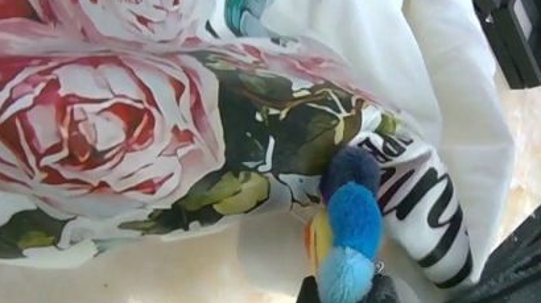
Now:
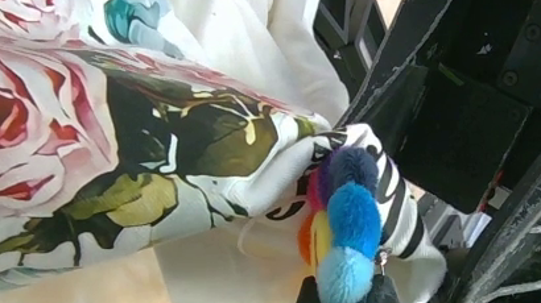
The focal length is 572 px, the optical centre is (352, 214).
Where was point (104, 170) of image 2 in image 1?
[213, 168]
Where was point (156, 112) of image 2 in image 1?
[258, 116]
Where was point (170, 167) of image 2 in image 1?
[267, 167]
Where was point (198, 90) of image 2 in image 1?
[298, 87]
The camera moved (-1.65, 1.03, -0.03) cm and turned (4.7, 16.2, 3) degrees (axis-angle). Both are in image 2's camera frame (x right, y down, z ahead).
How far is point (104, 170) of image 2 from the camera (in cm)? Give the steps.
In image 1: (213, 168)
Lens distortion: small
Corrected for the turn = (213, 168) rotated by (-4.7, -16.2, -3) degrees = (23, 225)
Shift in x = 23 − 104 = -81 px
Pixels from centre = 23 − 352 = -329 px
Depth = (focal length × move right − pixels from centre × move ahead) / shift = (572 × (-1.65) − (-329) × (-0.03)) / (-81) = (-943.8 − 9.87) / (-81) = -953.67 / (-81) = 11.8 cm
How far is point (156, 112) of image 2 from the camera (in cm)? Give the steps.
In image 1: (258, 116)
Lens distortion: small
Corrected for the turn = (258, 116) rotated by (-4.7, -16.2, -3) degrees = (76, 167)
Shift in x = 76 − 156 = -80 px
Pixels from centre = 76 − 352 = -276 px
Depth = (focal length × move right − pixels from centre × move ahead) / shift = (572 × (-1.65) − (-276) × (-0.03)) / (-80) = (-943.8 − 8.28) / (-80) = -952.08 / (-80) = 11.9 cm
